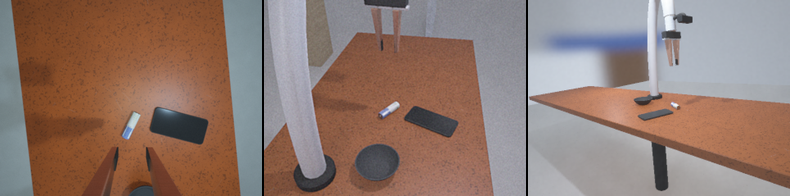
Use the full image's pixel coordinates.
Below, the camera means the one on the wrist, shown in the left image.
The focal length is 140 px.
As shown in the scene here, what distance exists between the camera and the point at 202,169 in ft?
1.18

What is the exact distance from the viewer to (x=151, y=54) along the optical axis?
355mm

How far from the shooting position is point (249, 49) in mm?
967

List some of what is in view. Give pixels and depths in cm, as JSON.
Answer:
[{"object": "battery", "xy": [131, 125], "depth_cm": 33.8}, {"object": "phone", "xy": [179, 125], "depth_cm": 35.0}]

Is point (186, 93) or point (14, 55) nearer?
point (186, 93)

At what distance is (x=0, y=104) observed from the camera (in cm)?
98.5

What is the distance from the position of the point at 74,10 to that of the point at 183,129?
418 mm

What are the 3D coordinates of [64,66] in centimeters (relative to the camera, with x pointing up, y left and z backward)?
(8.3, 17.4, -35.7)

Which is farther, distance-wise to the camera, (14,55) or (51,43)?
(14,55)

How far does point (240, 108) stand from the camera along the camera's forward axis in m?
0.97

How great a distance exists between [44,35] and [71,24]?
7.6 centimetres

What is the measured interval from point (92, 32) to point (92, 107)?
0.20m

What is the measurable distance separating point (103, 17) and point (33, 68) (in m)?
0.23

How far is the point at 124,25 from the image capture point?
355mm

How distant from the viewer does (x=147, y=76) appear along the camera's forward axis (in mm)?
356

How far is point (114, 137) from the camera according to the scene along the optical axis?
0.36 metres

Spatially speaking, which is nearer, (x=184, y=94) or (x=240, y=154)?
(x=184, y=94)

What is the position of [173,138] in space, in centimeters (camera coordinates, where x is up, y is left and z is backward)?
(-10.6, -11.2, -35.8)
